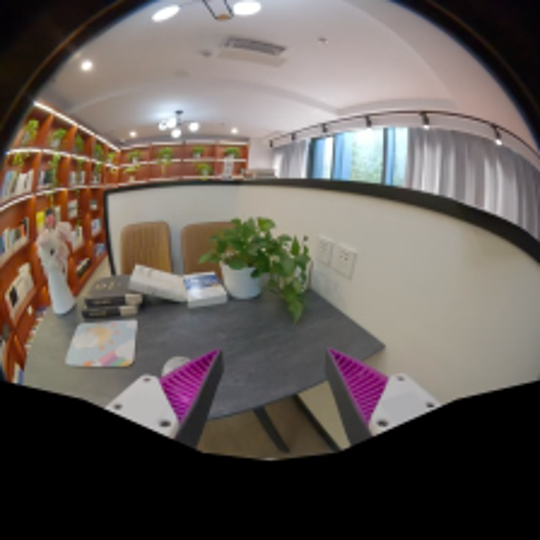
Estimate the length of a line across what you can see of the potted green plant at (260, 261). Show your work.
Actual size ≈ 33.4 cm
Edge pixels: (213, 242), (307, 281)
Apparent size = sqrt((307 - 213)^2 + (281 - 242)^2) = 102 px
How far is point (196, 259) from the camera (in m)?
1.294
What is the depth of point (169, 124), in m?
2.004
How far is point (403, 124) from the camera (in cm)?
148.0
